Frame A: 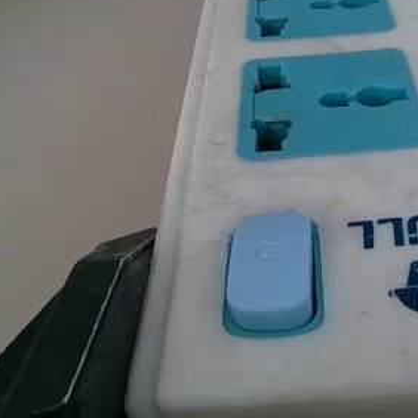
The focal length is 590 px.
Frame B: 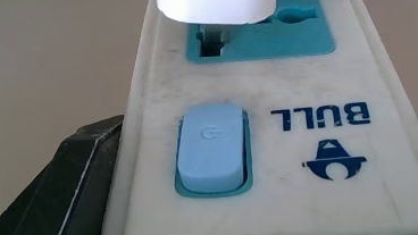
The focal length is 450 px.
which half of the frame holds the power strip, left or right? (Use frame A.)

right

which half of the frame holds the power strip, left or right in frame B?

right

